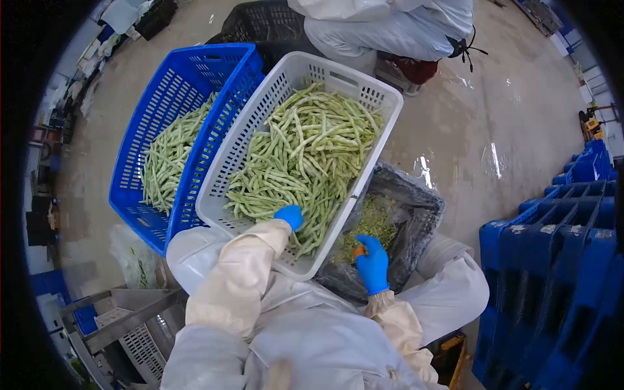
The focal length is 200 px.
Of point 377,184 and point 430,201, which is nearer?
point 430,201

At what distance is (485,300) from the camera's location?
294 millimetres

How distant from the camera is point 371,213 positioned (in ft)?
2.384

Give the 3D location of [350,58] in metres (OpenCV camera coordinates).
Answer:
(0.074, -0.476, 0.503)

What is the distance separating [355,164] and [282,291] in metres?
0.407

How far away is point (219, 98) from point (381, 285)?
57.0 centimetres

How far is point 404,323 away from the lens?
1.101 ft

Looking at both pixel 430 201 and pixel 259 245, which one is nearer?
pixel 259 245

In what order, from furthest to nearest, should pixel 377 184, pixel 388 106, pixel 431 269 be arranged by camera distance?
pixel 377 184 > pixel 388 106 > pixel 431 269

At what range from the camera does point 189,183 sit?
417 mm

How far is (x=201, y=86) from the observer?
2.134ft

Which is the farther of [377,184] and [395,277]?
[377,184]

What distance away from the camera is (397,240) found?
26.74 inches

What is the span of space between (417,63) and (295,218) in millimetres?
690

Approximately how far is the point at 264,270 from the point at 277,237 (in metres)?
0.079

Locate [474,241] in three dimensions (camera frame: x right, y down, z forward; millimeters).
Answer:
(635, 143, 686)

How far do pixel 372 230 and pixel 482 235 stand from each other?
0.511m

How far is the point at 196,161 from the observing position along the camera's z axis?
0.418 metres

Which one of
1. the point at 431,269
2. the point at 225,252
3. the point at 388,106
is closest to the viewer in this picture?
the point at 225,252

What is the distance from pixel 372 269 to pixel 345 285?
227 millimetres

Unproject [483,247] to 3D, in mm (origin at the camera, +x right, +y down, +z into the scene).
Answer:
(673, 169, 655)

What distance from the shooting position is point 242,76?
1.406ft

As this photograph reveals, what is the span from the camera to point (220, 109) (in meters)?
0.413
